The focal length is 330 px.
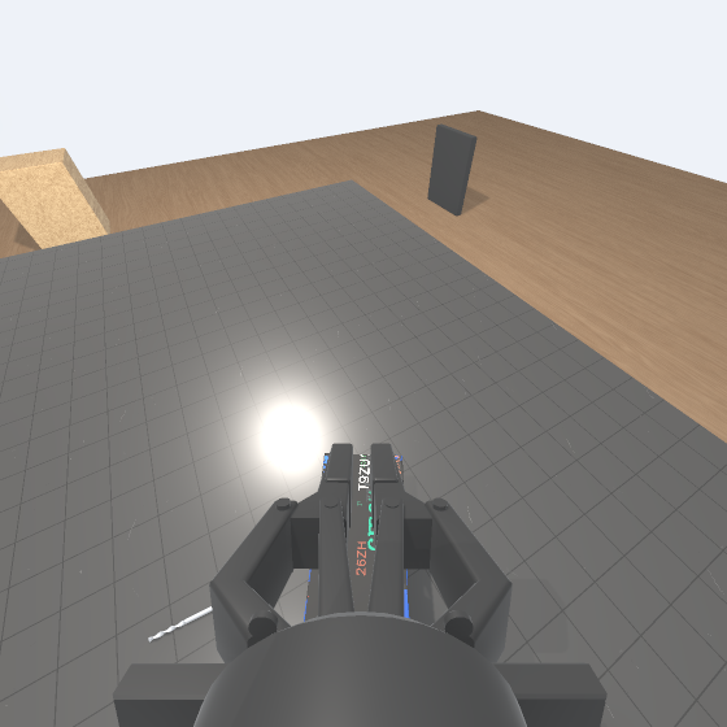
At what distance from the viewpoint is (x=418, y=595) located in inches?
12.27

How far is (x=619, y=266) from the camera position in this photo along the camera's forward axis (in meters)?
2.15

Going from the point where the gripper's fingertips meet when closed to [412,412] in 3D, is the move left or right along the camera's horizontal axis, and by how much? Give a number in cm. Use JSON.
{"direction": "right", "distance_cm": 6.8}

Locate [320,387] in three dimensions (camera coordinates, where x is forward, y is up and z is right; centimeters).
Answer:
(47.7, -3.5, -6.4)

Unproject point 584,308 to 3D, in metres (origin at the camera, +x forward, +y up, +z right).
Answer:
(1.879, 0.319, 1.279)

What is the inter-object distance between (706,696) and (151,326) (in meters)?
0.79

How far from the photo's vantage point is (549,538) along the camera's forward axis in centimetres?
34.2

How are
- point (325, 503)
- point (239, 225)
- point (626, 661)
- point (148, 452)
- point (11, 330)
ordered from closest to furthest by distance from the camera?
point (325, 503) → point (626, 661) → point (148, 452) → point (11, 330) → point (239, 225)

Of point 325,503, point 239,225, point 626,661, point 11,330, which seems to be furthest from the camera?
point 239,225

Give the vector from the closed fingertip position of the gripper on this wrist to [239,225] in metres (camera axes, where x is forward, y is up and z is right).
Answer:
(0.665, 0.393, -0.310)

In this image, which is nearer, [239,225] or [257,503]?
[257,503]

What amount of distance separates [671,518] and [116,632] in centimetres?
56.8

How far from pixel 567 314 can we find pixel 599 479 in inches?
69.15

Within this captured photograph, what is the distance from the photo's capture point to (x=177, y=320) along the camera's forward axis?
1.903 feet

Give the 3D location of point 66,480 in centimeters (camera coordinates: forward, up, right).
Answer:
(39.0, -14.1, -35.6)

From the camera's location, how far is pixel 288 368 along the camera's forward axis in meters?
0.50

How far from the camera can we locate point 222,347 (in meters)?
0.53

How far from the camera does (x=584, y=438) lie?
1.369 feet

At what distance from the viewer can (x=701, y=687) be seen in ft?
0.88

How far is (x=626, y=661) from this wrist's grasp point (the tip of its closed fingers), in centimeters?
33.5

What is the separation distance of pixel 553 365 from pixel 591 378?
0.05m

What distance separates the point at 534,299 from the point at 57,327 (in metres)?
2.10

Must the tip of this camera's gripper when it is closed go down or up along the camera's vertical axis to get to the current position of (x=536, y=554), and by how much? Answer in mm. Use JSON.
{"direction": "down", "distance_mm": 149}

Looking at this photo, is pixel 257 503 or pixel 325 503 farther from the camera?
pixel 257 503

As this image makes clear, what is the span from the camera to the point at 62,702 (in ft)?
0.88

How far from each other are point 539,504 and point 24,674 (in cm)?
50.8
